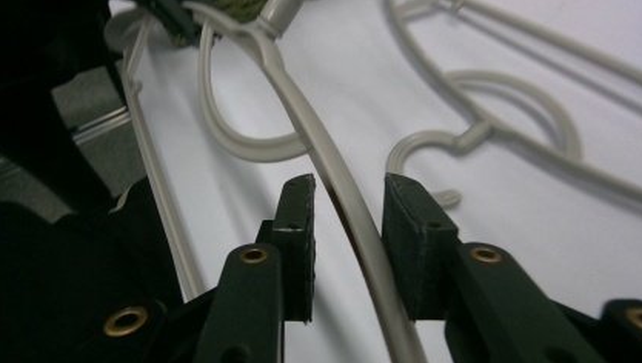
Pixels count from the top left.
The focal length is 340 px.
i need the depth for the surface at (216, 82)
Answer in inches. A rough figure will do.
13
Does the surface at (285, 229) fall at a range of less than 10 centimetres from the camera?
Yes
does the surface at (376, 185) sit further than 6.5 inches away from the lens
Yes
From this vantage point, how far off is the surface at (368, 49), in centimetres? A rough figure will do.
32
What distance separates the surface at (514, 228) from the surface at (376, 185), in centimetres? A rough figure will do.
9
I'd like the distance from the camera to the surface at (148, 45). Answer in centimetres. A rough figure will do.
38
